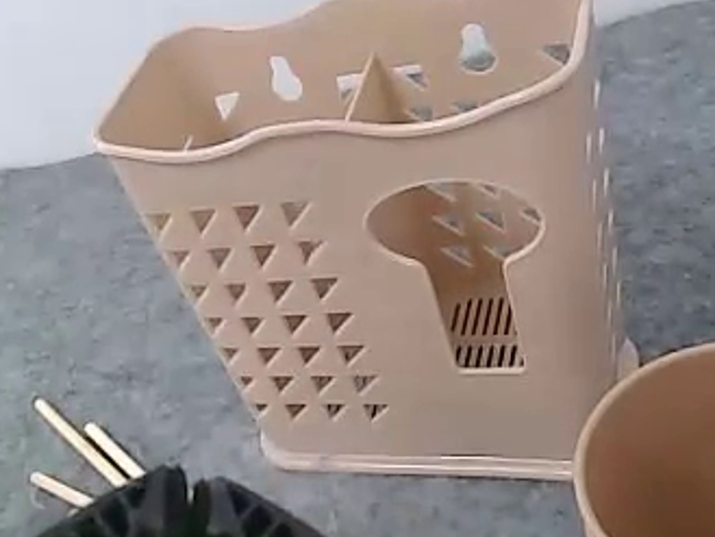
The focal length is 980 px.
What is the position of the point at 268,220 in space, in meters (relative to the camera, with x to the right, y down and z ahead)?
(-0.027, -0.014, 0.295)

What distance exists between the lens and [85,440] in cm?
43.1

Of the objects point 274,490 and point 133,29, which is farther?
point 133,29

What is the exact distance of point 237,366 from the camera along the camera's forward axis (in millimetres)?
351

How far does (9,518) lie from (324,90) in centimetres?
22.7

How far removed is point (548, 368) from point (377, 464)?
8.6 centimetres

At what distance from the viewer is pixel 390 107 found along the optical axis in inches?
13.34

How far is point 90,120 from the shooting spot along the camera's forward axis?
624 millimetres

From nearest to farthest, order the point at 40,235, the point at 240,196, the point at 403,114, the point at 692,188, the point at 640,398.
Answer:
the point at 640,398, the point at 240,196, the point at 403,114, the point at 692,188, the point at 40,235

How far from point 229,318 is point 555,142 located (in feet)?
0.422

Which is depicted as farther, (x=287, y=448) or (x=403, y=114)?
(x=287, y=448)

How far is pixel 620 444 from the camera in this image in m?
0.249

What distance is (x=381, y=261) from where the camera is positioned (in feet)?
0.979

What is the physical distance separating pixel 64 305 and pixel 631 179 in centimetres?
29.2

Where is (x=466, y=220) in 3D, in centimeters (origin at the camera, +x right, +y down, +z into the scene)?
(4.0, -1.8, 37.2)

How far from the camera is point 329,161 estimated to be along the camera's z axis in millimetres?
274

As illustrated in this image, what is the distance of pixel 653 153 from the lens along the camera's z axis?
475mm

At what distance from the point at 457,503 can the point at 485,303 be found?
77 millimetres

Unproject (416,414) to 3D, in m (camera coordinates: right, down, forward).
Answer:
(0.021, 0.052, 0.347)

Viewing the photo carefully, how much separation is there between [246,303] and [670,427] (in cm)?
13.8

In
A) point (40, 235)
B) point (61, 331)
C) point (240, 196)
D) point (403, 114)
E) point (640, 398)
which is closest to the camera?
point (640, 398)

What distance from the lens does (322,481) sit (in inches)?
14.86

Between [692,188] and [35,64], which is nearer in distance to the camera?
[692,188]
